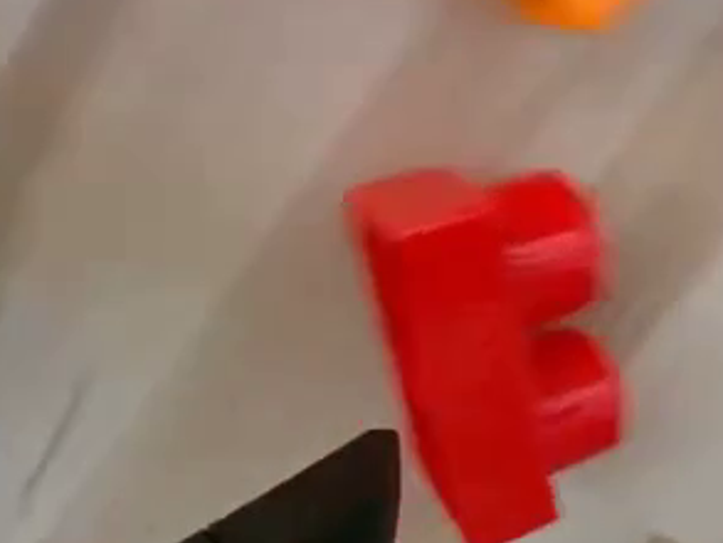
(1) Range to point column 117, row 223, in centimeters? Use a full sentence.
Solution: The depth of point column 117, row 223 is 14.6 centimeters.
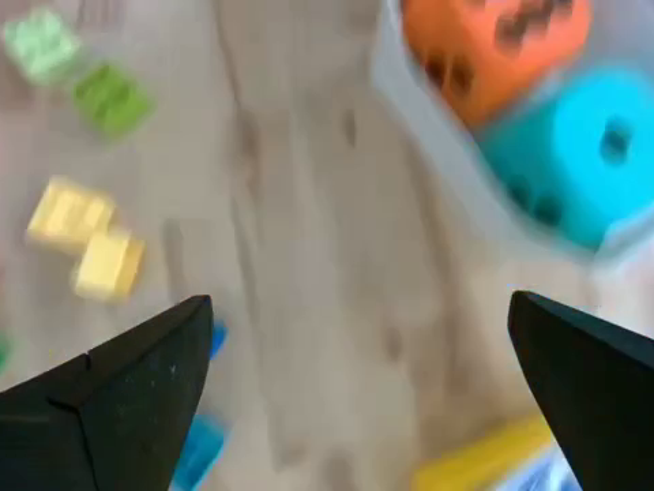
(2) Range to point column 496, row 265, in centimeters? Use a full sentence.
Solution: The depth of point column 496, row 265 is 29.6 centimeters.
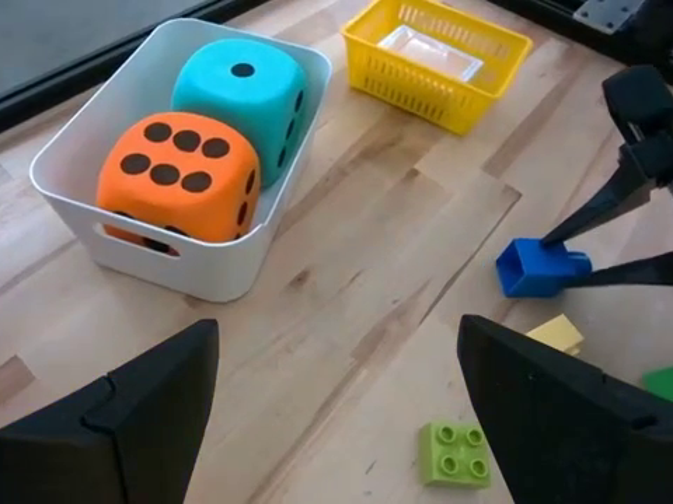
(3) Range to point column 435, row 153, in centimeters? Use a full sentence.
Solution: The depth of point column 435, row 153 is 42.0 centimeters.
